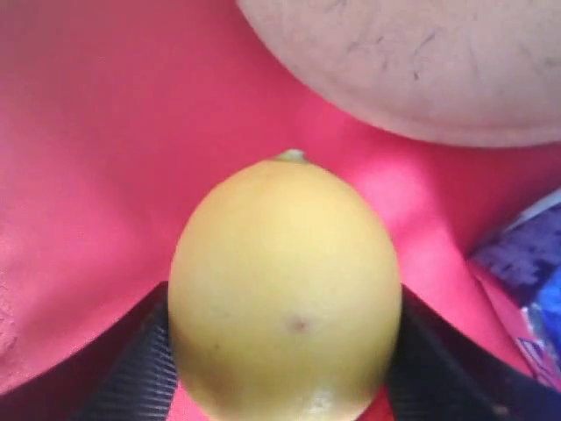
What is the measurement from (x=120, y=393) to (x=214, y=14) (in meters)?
0.107

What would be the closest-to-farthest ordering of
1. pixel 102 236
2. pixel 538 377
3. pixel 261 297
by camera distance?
pixel 261 297, pixel 538 377, pixel 102 236

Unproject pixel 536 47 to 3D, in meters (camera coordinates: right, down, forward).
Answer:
(0.070, -0.040, 0.119)

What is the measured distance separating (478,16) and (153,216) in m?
0.112

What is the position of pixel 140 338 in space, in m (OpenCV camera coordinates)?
(-0.027, 0.029, 0.086)

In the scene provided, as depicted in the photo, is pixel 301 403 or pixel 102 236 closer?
pixel 301 403

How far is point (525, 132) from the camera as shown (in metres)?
0.113

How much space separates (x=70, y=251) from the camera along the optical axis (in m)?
0.143

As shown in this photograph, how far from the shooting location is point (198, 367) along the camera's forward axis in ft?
0.291

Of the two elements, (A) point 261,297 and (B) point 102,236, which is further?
(B) point 102,236

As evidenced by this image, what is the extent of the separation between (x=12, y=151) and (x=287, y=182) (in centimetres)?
10.2

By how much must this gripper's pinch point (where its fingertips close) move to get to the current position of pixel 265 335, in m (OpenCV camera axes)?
(-0.004, -0.007, -0.038)

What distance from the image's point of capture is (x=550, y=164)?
0.125 metres

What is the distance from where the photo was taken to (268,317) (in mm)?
83

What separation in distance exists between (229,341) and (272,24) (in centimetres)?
8.5

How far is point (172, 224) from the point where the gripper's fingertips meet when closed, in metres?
0.047

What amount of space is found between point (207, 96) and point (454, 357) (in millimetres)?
98

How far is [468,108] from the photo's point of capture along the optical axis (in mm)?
119

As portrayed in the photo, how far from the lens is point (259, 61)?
0.435 feet

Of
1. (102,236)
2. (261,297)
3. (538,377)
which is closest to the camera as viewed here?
(261,297)

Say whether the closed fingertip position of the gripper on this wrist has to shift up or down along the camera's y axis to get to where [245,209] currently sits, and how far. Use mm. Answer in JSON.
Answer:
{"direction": "up", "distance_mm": 30}

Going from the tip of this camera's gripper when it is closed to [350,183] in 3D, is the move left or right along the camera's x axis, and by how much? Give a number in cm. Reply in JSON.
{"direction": "right", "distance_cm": 2.0}

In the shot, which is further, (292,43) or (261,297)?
(292,43)

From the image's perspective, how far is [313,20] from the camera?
0.406 ft

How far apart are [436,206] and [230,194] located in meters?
0.067

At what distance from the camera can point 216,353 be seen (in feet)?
0.280

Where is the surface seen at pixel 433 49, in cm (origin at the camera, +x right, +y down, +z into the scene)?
(4.3, -4.0, 12.2)
